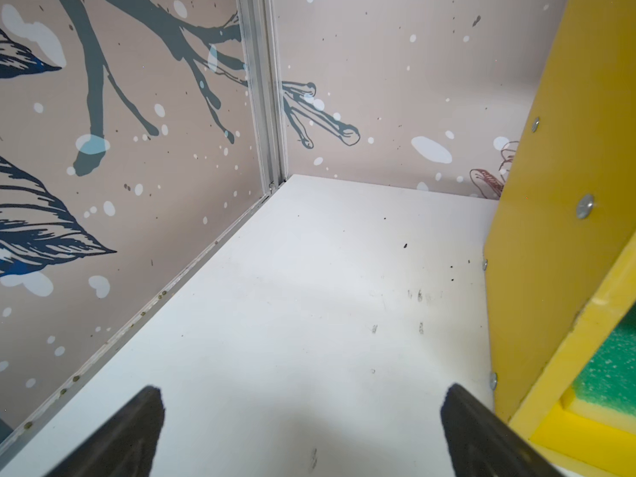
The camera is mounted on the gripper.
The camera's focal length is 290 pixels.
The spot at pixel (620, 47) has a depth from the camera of 0.139 m.
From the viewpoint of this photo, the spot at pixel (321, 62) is 0.450 m away.
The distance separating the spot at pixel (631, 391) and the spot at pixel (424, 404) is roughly 0.115 m.
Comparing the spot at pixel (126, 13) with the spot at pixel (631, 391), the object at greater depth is the spot at pixel (126, 13).
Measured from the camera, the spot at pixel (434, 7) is 0.375 m away.
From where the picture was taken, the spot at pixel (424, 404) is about 0.210 m away.
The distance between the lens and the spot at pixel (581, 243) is 0.139 m.
